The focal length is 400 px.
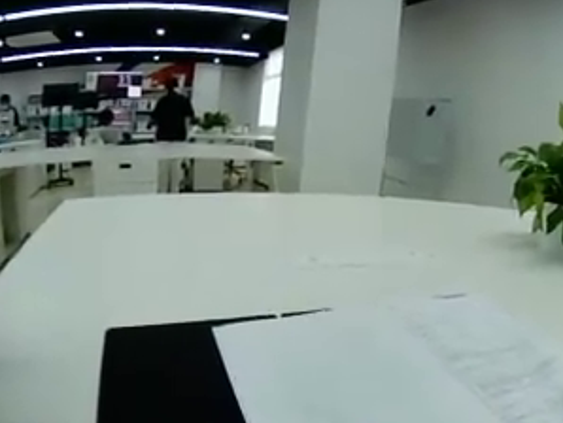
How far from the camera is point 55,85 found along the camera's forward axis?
4.754 m

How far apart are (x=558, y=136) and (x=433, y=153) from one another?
3.936ft

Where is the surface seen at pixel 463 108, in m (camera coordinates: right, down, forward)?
(1.557, -0.959, 3.152)

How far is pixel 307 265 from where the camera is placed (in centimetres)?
59.3

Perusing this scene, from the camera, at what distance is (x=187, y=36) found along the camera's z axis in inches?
252.35

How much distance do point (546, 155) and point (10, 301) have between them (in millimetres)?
1118

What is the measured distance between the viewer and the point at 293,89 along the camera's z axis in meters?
3.104

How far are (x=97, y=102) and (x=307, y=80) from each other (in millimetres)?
3106

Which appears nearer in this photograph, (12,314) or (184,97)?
(12,314)

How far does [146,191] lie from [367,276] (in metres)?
1.967

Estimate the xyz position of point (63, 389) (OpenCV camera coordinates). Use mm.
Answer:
(-183, 137, 267)

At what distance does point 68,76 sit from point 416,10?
18.447 feet

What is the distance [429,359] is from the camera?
33.7 centimetres

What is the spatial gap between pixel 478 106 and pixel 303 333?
3250 mm

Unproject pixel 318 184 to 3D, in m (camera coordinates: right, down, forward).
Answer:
(0.281, -0.215, 3.061)

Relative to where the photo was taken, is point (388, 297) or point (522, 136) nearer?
point (388, 297)

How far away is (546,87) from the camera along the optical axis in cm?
237.1

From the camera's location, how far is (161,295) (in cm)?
45.6

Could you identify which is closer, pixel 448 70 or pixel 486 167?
pixel 486 167

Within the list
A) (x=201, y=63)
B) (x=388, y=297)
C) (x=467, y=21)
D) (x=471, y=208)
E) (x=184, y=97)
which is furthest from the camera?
(x=201, y=63)

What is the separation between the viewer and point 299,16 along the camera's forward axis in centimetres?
303.0

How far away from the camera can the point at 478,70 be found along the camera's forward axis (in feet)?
9.845

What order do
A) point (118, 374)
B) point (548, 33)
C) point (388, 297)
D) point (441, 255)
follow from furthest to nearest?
point (548, 33) → point (441, 255) → point (388, 297) → point (118, 374)
